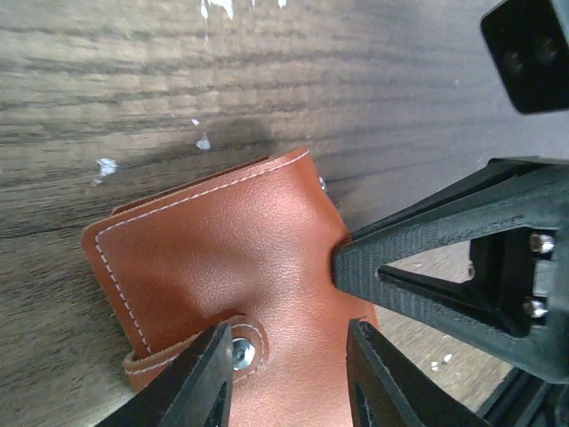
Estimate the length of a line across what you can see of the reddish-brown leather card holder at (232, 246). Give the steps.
True size ≈ 6.7 cm
Opposite edges: (134, 350), (331, 283)
Apparent size = √((331 − 134)² + (350 − 283)²) = 208 px
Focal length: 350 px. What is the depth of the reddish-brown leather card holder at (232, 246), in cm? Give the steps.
Distance from the camera = focal length × true size / apparent size = 350 × 6.7 / 208 = 11.3 cm
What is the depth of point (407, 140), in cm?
19.9
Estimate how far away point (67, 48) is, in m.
0.10
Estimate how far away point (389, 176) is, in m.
0.19
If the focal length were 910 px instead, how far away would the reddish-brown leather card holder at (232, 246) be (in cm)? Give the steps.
Distance from the camera = focal length × true size / apparent size = 910 × 6.7 / 208 = 29.3 cm
